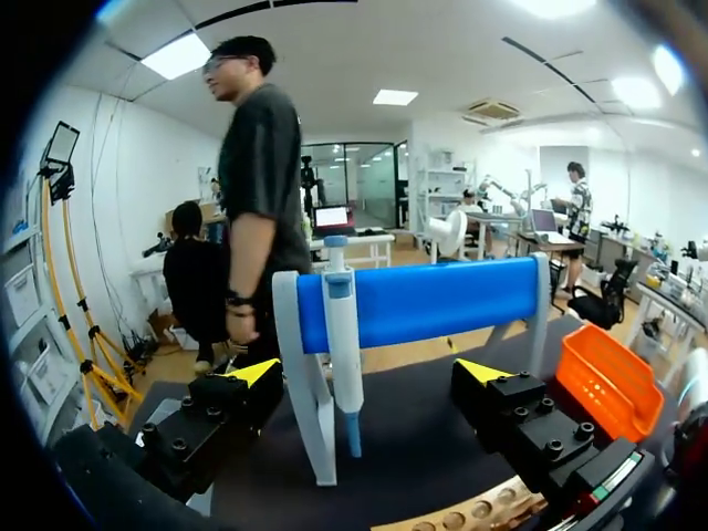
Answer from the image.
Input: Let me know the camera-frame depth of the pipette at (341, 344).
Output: 0.17 meters
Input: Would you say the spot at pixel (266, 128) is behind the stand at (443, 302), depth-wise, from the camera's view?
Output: Yes
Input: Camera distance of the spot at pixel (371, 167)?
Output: 5.40 meters
